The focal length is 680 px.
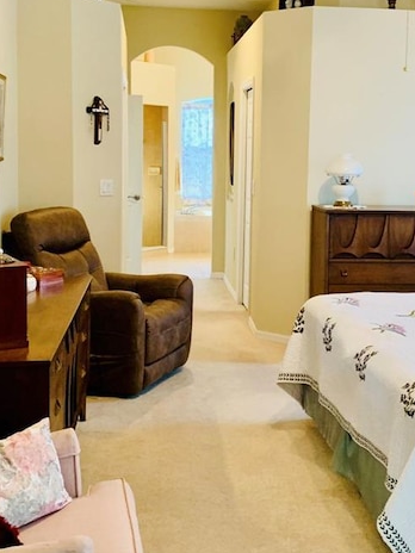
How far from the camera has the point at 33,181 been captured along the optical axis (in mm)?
4741

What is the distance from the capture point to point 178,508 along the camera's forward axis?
2.89m

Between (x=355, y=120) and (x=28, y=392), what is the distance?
3398mm

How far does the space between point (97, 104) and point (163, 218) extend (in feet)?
16.0

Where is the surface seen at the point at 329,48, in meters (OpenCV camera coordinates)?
(0.89, -1.66, 4.73)

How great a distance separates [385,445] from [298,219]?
2.81 m

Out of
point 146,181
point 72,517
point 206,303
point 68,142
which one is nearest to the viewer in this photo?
point 72,517

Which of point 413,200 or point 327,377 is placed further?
point 413,200

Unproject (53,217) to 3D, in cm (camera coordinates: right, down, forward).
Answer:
(-94, -37, 424)

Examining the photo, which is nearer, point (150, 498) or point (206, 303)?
point (150, 498)

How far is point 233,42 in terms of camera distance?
23.4 feet

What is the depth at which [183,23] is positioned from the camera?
287 inches

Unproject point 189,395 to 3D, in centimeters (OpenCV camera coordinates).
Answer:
(-10, 70, 416)

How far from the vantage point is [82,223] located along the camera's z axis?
14.9 feet

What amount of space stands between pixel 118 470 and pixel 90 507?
1.15 m

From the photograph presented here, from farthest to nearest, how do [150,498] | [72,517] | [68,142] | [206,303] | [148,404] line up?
[206,303], [68,142], [148,404], [150,498], [72,517]

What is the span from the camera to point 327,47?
15.5 feet

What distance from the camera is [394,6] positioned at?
16.0 ft

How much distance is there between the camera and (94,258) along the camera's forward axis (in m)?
4.56

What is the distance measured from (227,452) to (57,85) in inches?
108

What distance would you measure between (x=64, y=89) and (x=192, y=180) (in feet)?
22.7

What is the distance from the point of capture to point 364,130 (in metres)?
4.88

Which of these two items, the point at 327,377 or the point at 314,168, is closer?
the point at 327,377
